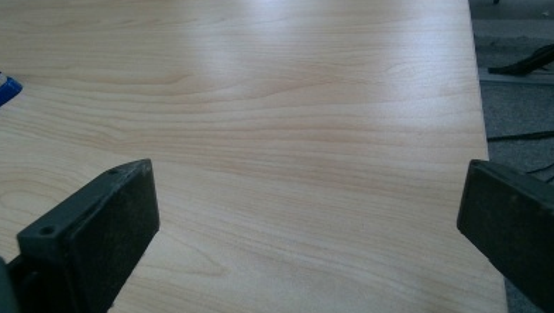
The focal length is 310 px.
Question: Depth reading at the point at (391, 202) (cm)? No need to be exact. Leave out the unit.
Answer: 14

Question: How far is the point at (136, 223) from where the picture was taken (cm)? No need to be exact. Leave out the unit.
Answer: 8

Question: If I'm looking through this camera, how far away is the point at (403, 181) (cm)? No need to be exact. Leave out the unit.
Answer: 14

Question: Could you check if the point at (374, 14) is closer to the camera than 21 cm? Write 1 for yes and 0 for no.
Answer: 0

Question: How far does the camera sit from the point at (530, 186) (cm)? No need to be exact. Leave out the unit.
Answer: 7

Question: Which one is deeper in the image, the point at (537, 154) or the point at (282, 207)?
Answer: point at (537, 154)

